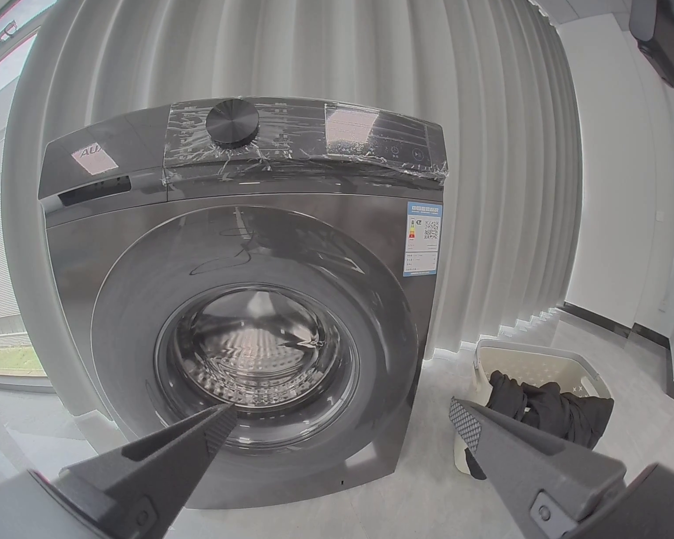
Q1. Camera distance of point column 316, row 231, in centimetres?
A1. 24.5 cm

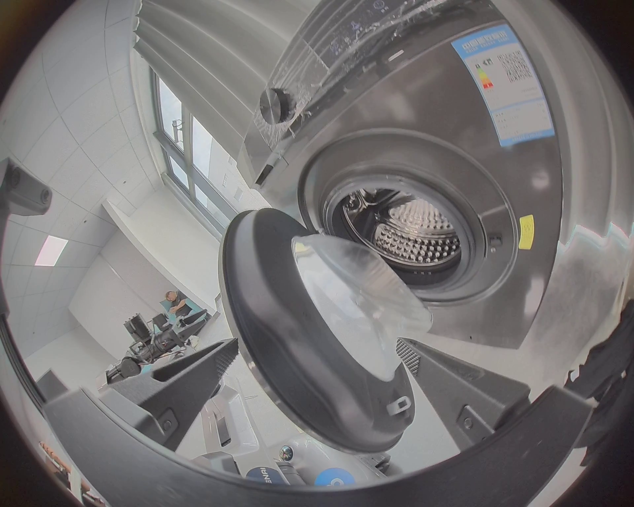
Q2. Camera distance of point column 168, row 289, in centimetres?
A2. 282.8 cm

